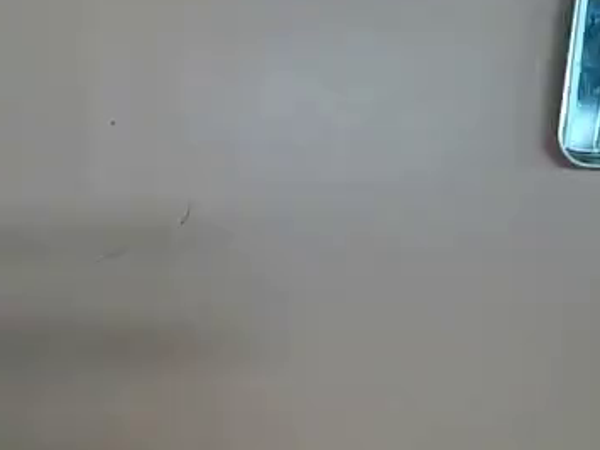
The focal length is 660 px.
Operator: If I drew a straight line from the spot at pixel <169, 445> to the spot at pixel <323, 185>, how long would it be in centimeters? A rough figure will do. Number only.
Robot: 27
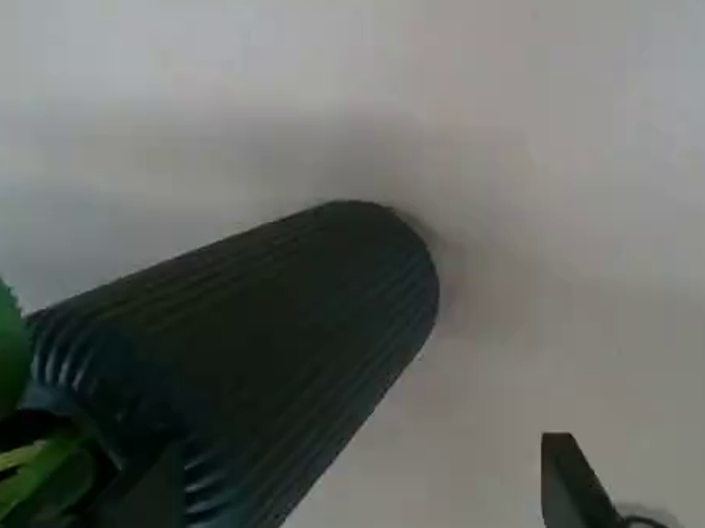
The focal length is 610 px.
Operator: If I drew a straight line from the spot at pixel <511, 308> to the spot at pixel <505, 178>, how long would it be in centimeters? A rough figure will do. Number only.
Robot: 7
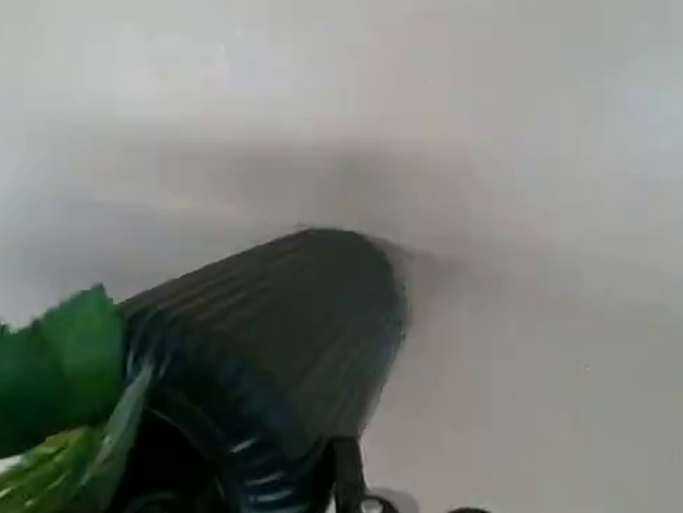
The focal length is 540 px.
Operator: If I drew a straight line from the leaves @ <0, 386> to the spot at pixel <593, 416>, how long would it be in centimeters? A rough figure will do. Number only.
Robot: 28
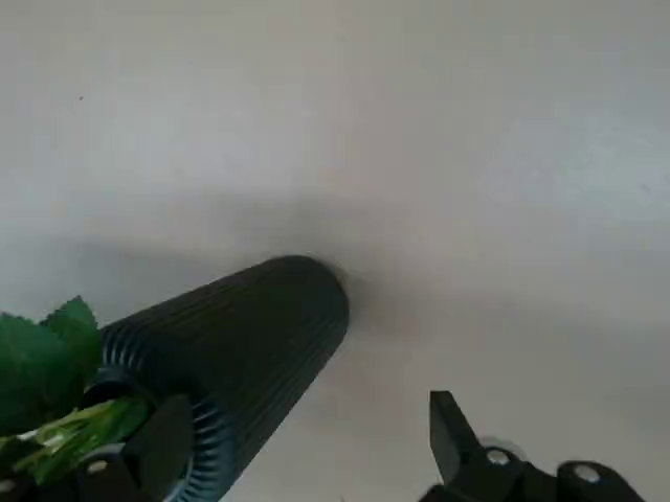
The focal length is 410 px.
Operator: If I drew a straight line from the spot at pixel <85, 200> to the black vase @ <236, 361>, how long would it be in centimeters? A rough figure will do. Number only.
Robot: 30
